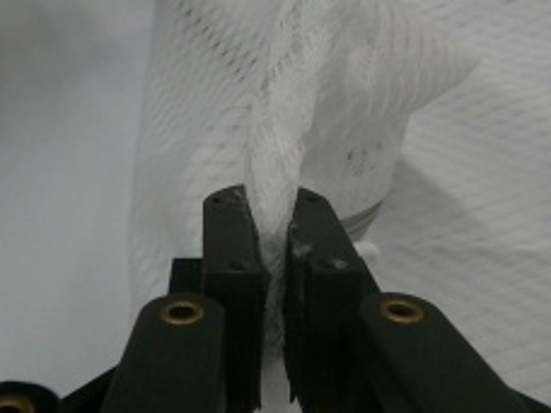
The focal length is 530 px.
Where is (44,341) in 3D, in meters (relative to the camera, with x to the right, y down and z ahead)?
(-0.093, 0.054, 0.203)

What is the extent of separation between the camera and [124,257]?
0.216 metres

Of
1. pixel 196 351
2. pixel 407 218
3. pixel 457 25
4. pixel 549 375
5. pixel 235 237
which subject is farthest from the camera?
pixel 457 25

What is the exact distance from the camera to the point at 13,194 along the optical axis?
25.5 centimetres

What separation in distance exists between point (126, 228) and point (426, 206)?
0.123 m

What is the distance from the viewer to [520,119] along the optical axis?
20.9cm

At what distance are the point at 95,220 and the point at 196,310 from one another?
17.5 centimetres

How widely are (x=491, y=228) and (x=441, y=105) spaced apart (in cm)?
6.1

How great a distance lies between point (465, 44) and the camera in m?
0.238

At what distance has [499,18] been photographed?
0.792ft

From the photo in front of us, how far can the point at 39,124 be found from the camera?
11.12 inches

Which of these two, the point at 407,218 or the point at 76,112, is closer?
the point at 407,218

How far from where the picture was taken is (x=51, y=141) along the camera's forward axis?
0.888 feet

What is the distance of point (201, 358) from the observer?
61 millimetres

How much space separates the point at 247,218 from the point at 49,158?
0.669 feet

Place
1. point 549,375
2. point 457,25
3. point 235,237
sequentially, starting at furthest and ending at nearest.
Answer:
point 457,25 > point 549,375 > point 235,237

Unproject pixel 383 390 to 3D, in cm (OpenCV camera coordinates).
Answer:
(1.3, 2.2, 6.4)

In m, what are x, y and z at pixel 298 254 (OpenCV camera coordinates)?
(0.003, 0.008, 0.084)

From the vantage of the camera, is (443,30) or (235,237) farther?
(443,30)

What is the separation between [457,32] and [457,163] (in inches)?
2.88

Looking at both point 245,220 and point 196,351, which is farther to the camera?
point 245,220

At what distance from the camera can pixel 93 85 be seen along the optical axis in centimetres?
28.9

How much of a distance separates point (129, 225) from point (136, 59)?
11.6 cm
